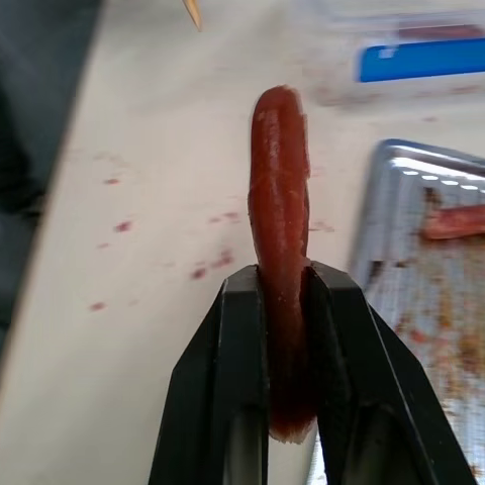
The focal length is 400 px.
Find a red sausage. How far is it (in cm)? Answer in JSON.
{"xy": [280, 192], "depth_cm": 8.6}
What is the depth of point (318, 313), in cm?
7.4
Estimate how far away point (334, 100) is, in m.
0.294
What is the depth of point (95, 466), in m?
0.160
